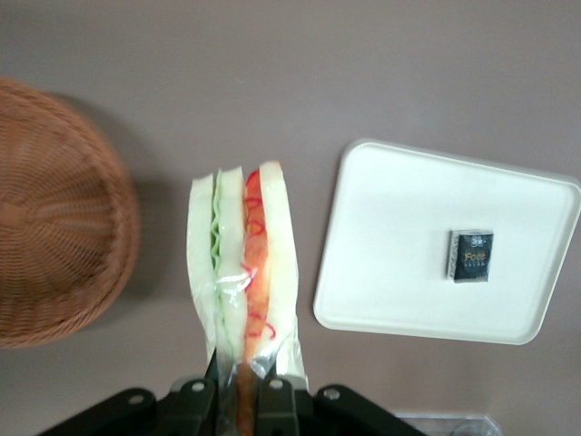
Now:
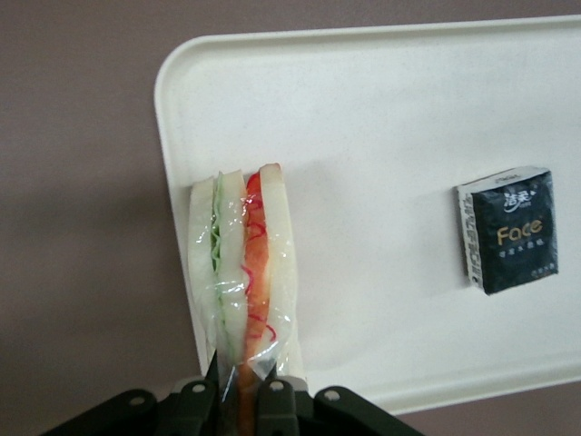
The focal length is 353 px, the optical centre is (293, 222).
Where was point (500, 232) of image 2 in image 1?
[467, 255]
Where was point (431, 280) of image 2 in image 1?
[429, 271]
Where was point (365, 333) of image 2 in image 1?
[393, 289]
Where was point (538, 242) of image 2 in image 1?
[482, 264]
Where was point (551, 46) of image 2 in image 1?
[506, 179]
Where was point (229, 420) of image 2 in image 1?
on the gripper
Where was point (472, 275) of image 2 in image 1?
[450, 273]
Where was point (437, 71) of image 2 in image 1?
[456, 177]
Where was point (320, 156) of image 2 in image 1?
[398, 201]
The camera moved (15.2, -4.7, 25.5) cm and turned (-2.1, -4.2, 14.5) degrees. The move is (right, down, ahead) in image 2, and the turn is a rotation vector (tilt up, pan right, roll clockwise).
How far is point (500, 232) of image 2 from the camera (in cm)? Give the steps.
Same point in image 1: (467, 255)
Lens distortion: small
With the camera's turn undone = (467, 255) rotated by (2.1, 4.2, -14.5) degrees = (501, 193)
Parallax in y = 193 - 232 = -39 px
Pixels from centre = 193 - 222 = -29 px
Depth = (focal length * move down - pixels from centre * move ahead) / parallax = (353 * (-4.7) - (-29) * 25.5) / (-39) = (-1659.1 - (-739.5)) / (-39) = -919.6 / (-39) = 23.6 cm
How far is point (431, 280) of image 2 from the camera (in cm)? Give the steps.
Same point in image 1: (429, 271)
Lens distortion: small
With the camera's turn undone = (429, 271) rotated by (2.1, 4.2, -14.5) degrees = (466, 219)
Parallax in y = 219 - 280 = -61 px
Pixels from centre = 219 - 222 = -3 px
Depth = (focal length * move down - pixels from centre * move ahead) / parallax = (353 * (-4.7) - (-3) * 25.5) / (-61) = (-1659.1 - (-76.5)) / (-61) = -1582.6 / (-61) = 25.9 cm
